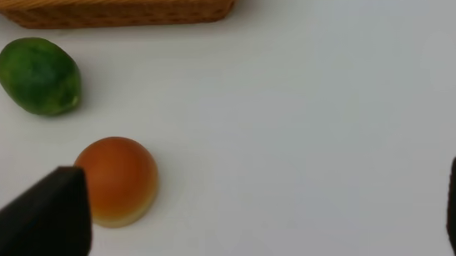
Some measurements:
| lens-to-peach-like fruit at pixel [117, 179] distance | 0.376 metres |
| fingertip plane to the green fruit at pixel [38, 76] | 0.305 metres |
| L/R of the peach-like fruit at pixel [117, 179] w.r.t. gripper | Left |
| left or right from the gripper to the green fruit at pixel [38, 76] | Left |
